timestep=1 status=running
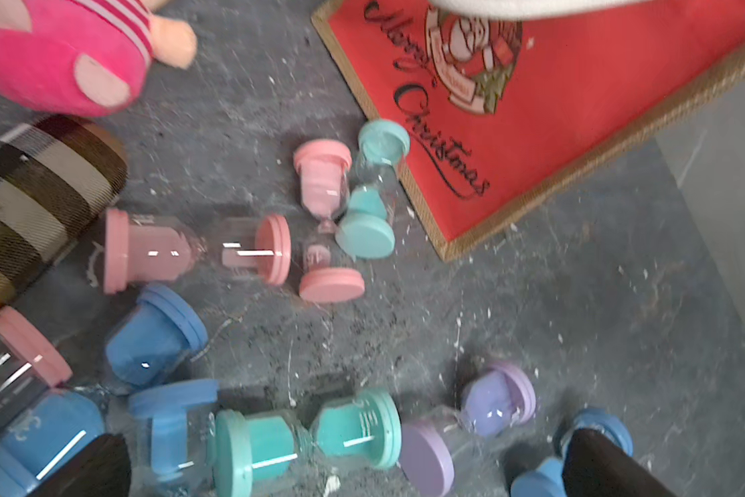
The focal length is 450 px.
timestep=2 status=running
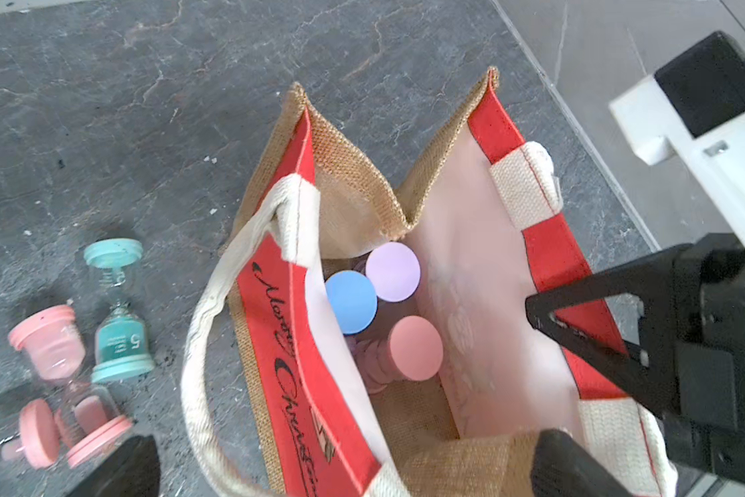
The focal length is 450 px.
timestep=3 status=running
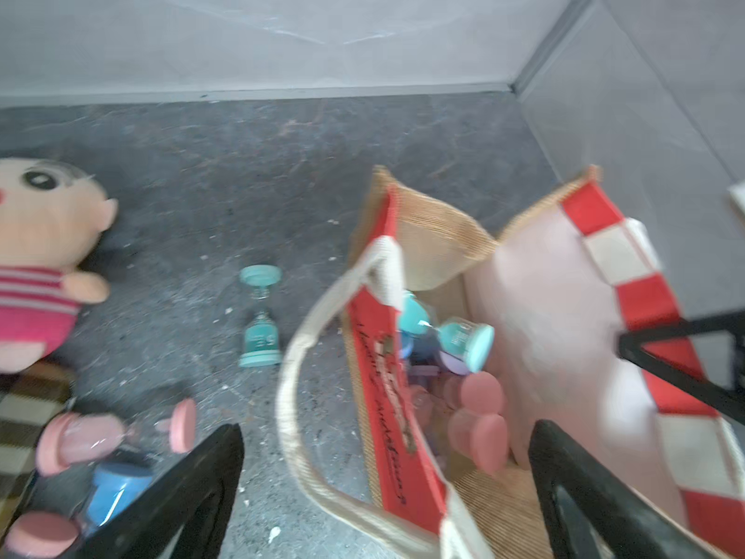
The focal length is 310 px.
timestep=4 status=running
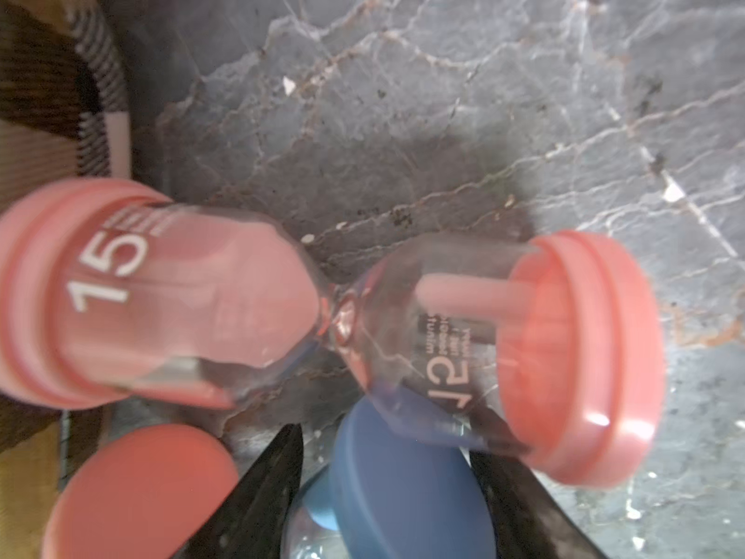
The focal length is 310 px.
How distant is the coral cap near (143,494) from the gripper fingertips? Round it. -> The fingertips are 6 centimeters from the coral cap near (143,494).
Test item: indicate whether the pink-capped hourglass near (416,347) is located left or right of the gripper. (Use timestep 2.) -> The pink-capped hourglass near (416,347)? right.
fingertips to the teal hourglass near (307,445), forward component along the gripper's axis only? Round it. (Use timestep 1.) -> Approximately 12 centimeters.
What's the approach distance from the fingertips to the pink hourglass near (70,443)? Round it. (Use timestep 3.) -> Close to 11 centimeters.
